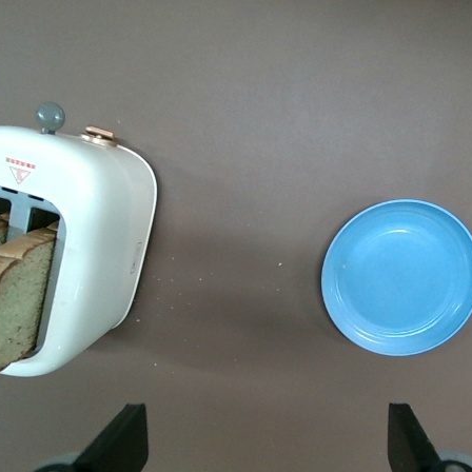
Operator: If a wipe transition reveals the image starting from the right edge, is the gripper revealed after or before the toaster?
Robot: before
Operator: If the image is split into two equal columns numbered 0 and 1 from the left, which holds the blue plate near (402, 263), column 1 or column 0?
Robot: column 1
